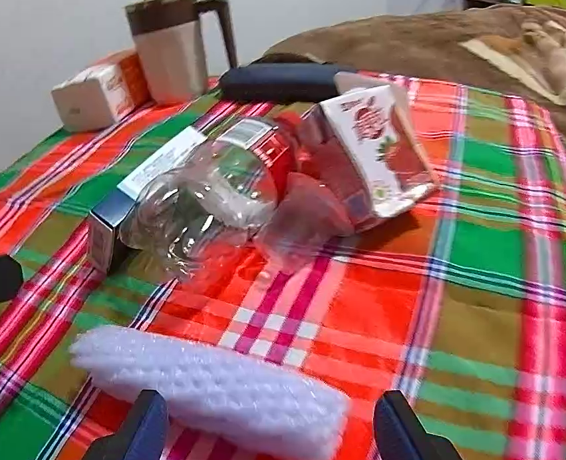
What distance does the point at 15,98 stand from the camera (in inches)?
33.12

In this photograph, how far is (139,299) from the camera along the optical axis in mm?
213

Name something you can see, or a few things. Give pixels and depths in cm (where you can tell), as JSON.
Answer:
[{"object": "white foam net", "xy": [209, 388]}, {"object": "crushed clear bottle", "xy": [203, 195]}, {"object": "plaid-covered counter", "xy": [496, 283], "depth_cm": 18.9}]

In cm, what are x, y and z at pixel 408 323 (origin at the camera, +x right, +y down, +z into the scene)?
(5.8, 4.1, 17.9)

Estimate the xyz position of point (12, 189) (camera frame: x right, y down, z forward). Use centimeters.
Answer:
(-28.0, -5.4, 36.2)

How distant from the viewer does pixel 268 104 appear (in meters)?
0.408

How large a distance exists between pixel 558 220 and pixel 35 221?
1.277ft

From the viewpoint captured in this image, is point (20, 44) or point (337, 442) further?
point (20, 44)

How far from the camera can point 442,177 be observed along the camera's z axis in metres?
0.268

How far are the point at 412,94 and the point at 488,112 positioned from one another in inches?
3.07

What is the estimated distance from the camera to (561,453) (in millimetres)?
115

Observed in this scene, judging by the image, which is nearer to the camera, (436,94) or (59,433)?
(59,433)

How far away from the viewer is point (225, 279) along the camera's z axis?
0.710ft

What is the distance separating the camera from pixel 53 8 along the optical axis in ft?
2.659

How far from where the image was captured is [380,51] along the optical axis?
51.6 centimetres

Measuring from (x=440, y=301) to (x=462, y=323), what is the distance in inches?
0.65

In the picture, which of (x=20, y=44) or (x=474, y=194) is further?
(x=20, y=44)

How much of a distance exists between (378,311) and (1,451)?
0.658 ft
